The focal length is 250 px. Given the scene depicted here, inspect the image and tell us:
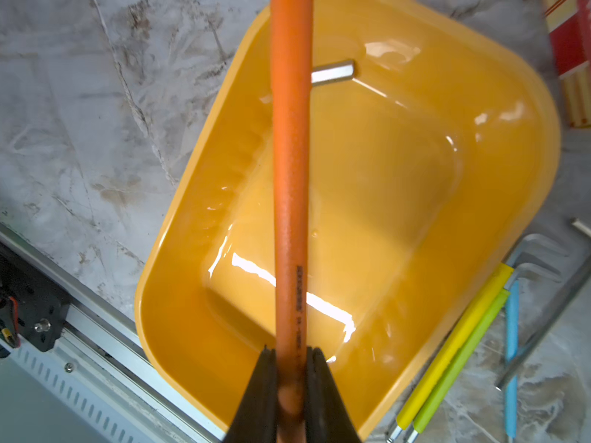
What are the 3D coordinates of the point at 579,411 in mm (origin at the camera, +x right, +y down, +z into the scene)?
(197, 123, 175)

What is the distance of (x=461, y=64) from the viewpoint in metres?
0.13

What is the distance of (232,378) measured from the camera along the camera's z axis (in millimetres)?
185

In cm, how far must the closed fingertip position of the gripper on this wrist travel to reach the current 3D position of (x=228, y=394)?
11.2

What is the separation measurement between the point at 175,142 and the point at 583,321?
1.083ft

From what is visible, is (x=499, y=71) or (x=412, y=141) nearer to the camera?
(x=499, y=71)

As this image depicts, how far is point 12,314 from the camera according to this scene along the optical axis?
270 millimetres

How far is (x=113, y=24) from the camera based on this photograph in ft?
0.72

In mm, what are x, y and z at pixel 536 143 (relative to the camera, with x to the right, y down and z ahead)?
(112, -34, 116)

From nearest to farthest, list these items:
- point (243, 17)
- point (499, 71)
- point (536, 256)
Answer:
point (499, 71), point (536, 256), point (243, 17)

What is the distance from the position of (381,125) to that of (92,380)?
1.213ft

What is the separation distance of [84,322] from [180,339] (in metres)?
0.17

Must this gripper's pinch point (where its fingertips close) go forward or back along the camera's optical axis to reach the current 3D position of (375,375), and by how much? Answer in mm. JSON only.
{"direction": "forward", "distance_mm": 65}

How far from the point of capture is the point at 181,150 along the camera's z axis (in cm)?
21.9

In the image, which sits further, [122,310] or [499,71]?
[122,310]

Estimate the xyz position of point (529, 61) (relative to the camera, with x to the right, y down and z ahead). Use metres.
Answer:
(0.150, -0.096, 0.160)

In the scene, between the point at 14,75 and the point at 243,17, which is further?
the point at 14,75

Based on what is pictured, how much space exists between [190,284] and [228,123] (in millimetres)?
124

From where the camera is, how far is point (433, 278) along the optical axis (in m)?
0.16

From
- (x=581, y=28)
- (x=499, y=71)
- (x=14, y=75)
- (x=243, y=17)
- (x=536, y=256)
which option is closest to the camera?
(x=499, y=71)

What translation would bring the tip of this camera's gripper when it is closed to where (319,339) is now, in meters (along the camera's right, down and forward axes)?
(0.020, 0.041, 0.111)

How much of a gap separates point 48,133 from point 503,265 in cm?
40.8

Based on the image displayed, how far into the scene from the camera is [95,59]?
0.23 m

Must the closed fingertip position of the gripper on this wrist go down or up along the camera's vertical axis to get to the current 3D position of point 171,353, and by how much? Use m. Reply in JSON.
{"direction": "down", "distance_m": 0.035}

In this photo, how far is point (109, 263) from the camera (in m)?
0.25

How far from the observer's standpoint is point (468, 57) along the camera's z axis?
0.398ft

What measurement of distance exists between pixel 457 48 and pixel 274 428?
164 mm
